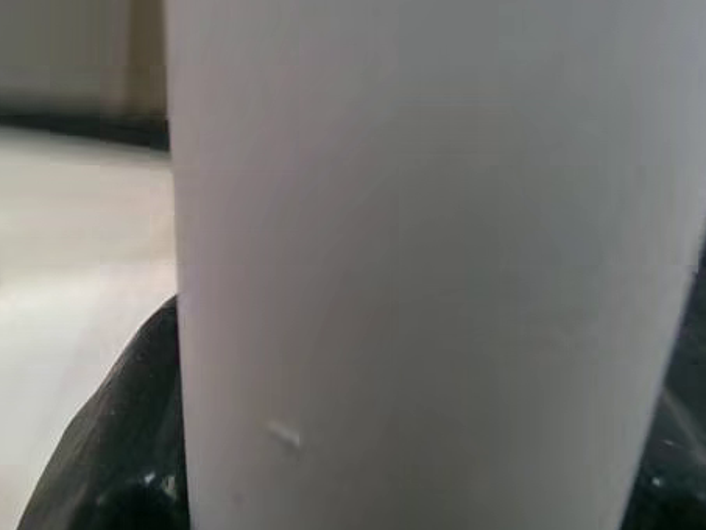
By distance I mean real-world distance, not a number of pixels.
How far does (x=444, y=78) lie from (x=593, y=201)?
16mm

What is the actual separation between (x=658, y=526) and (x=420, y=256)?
0.036m

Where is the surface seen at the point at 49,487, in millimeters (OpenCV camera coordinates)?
(-28, 21, 57)

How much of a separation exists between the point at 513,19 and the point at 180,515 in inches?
1.99

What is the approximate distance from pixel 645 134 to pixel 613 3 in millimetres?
11

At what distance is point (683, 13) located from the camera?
0.049 meters

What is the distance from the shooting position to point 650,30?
1.90 inches

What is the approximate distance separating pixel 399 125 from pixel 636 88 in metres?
0.019

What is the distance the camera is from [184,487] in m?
0.058

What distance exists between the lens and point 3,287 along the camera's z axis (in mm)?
271

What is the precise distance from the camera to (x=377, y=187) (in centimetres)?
5.0

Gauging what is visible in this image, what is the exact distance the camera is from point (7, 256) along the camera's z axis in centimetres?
28.6

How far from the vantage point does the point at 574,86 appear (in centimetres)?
4.8

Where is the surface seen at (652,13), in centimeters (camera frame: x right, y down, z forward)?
(2.2, -1.9, 4.8)

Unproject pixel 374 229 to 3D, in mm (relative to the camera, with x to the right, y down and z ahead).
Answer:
(2, -3, 51)

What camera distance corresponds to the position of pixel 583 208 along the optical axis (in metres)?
0.052

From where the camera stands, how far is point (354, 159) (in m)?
0.049
